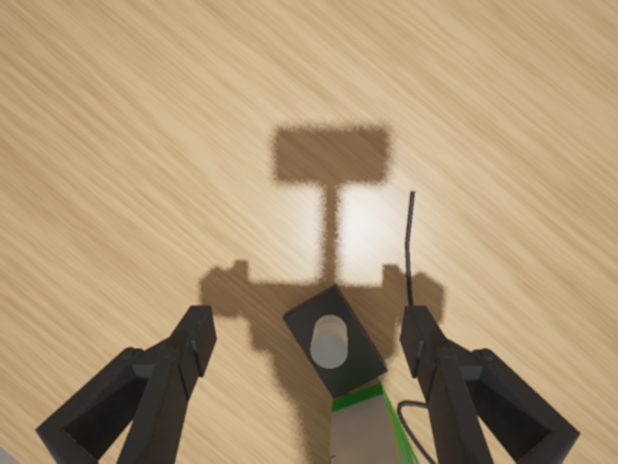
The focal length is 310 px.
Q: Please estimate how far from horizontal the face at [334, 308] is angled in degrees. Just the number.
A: 0
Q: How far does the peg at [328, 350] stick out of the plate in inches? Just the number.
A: 1
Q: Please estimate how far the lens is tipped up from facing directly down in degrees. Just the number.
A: 9
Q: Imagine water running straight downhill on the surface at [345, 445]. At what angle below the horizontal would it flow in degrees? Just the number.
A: 90
